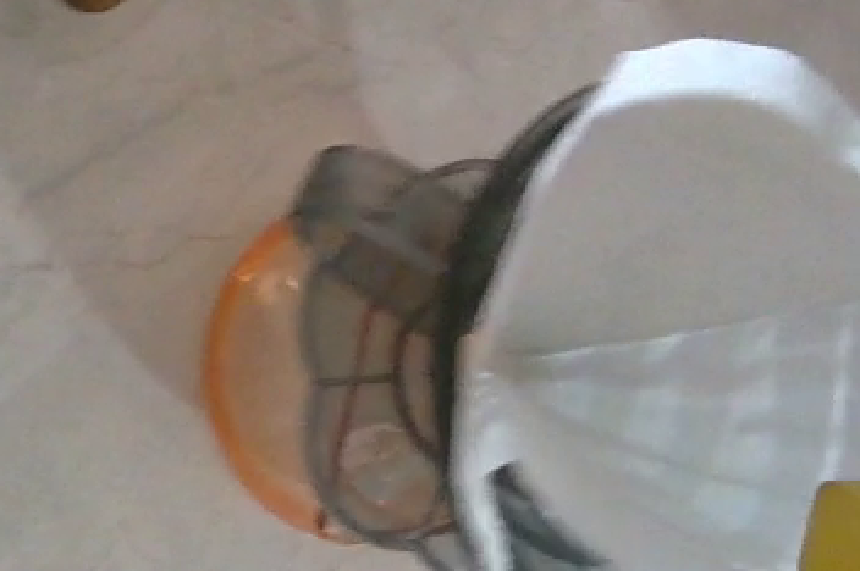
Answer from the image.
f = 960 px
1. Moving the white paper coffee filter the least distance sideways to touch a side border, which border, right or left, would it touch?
right
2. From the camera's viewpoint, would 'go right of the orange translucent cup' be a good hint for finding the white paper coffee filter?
yes
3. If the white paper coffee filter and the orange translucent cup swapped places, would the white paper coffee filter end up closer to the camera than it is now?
no
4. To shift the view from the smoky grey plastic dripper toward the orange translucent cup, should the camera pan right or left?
left
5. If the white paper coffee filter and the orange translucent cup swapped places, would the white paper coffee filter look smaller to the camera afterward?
yes
